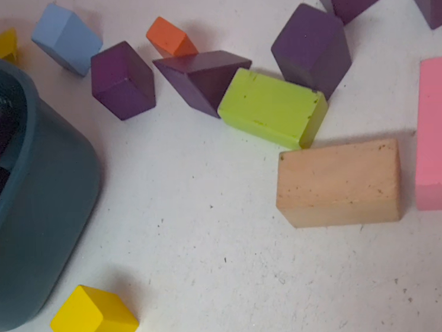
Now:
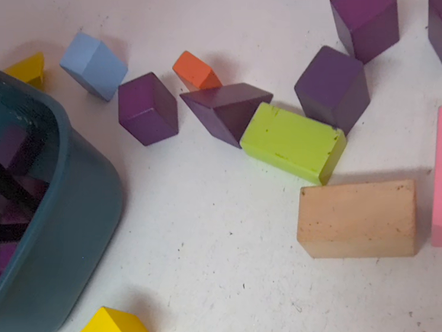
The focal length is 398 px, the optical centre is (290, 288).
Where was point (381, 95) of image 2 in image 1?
[362, 56]
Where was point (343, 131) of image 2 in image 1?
[324, 95]
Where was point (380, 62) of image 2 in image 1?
[361, 22]
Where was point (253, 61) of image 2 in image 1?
[231, 28]
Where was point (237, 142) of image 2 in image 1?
[215, 111]
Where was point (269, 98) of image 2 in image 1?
[247, 64]
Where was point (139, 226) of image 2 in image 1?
[118, 203]
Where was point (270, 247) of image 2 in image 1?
[251, 219]
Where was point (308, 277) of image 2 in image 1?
[291, 247]
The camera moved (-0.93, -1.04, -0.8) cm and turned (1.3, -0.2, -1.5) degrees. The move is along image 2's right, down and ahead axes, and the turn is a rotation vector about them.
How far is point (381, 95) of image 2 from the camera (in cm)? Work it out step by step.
Match in image 1: (362, 56)
Lens distortion: small, but non-square pixels can throw off triangulation
Estimated depth ~ 24.9 cm
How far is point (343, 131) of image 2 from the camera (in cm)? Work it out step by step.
Match in image 1: (324, 95)
Lens distortion: small, but non-square pixels can throw off triangulation
Estimated depth ~ 24.4 cm
